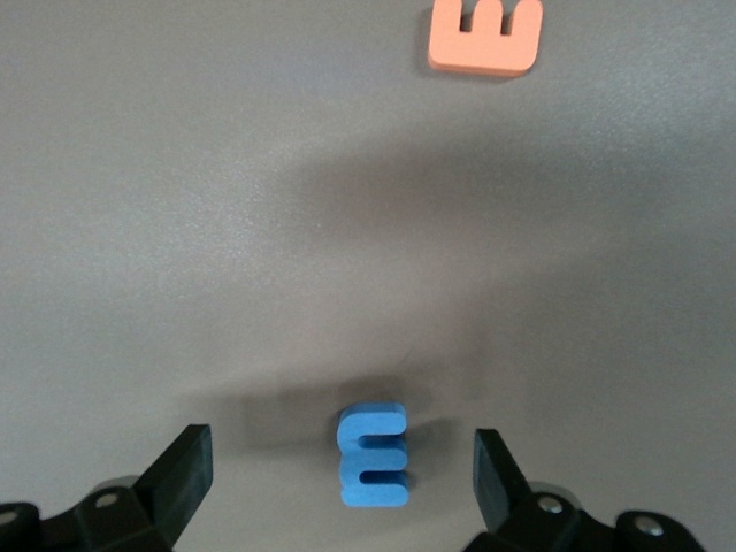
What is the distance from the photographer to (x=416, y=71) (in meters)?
0.140

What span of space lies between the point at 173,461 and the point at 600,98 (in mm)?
167

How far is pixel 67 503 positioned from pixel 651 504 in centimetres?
22.2

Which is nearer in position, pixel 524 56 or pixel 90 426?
pixel 524 56

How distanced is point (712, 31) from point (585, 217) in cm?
6.4

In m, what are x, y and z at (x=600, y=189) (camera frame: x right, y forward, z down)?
(0.074, 0.143, -0.030)

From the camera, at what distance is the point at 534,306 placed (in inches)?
5.93

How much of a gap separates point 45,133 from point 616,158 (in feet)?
0.617

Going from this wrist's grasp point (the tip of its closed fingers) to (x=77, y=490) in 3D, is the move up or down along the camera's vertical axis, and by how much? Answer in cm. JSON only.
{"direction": "down", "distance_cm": 1.9}

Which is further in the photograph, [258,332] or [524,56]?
[258,332]

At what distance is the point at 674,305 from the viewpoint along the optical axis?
0.148 meters

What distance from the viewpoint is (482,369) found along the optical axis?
15.5cm

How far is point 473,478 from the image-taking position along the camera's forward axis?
15.1 centimetres

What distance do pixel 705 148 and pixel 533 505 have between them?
121 mm

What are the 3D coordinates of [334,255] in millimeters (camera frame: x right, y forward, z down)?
(-13, 151, -8)

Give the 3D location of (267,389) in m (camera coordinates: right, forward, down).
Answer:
(-0.038, 0.161, 0.039)

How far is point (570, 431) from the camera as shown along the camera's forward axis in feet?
0.517

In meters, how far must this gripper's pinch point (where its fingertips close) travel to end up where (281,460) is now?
0.024

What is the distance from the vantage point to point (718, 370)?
0.496 feet

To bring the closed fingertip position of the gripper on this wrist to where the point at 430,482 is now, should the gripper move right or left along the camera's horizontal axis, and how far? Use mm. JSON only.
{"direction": "right", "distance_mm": 32}

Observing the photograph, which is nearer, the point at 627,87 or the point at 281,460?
the point at 627,87

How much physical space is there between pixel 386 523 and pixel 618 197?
0.142 meters

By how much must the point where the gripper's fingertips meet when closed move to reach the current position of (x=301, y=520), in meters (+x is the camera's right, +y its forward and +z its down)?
(-0.016, 0.005, 0.029)

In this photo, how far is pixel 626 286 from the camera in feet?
0.485

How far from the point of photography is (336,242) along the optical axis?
0.150 metres
